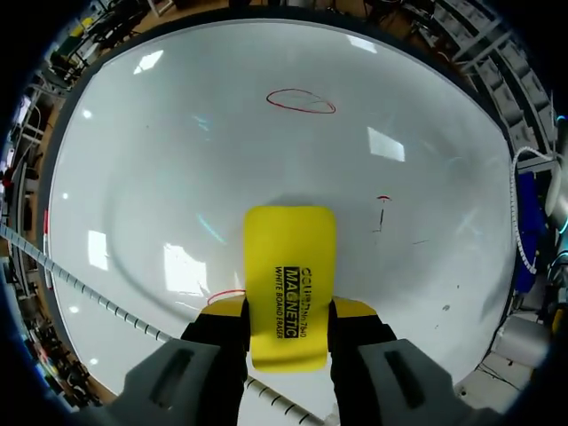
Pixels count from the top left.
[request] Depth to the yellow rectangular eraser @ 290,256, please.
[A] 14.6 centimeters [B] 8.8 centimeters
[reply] B
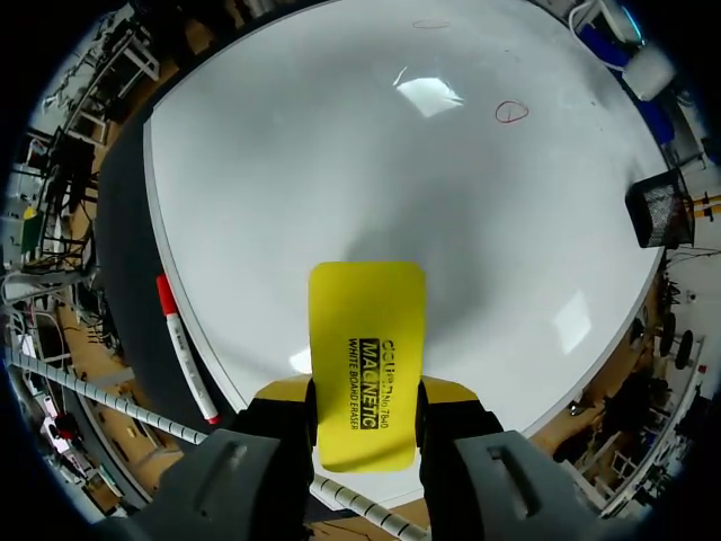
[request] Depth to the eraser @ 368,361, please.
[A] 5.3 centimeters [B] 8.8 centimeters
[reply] B
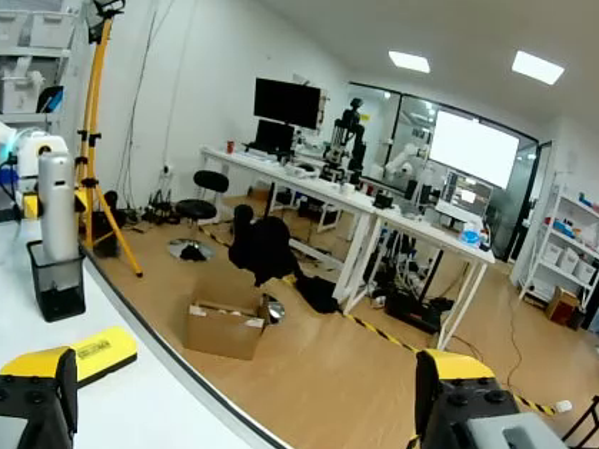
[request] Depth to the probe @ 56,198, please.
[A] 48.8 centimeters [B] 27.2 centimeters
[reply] B
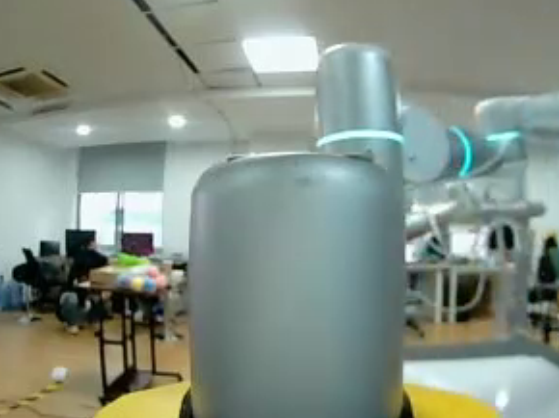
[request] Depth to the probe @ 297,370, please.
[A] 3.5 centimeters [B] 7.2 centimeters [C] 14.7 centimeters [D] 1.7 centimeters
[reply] B
